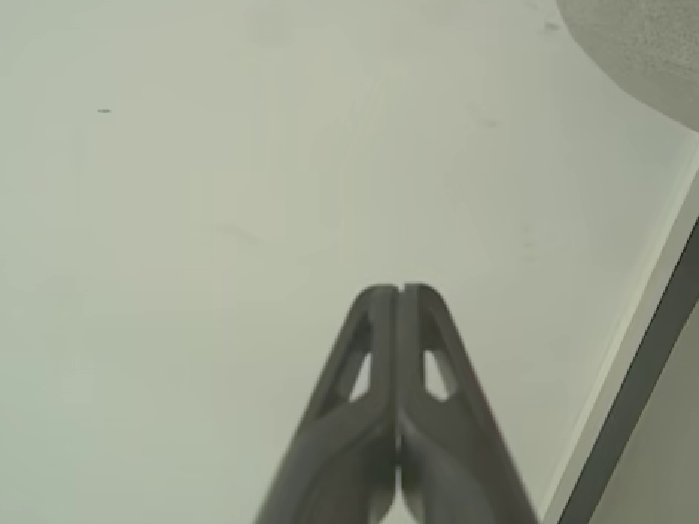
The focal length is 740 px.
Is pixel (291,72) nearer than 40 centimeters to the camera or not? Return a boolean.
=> false
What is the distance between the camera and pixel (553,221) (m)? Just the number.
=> 0.652
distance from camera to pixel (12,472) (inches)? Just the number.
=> 30.1
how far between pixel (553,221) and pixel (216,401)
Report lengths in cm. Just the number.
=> 37.0
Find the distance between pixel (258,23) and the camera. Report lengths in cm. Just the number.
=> 55.5
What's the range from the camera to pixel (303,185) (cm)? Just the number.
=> 62.3
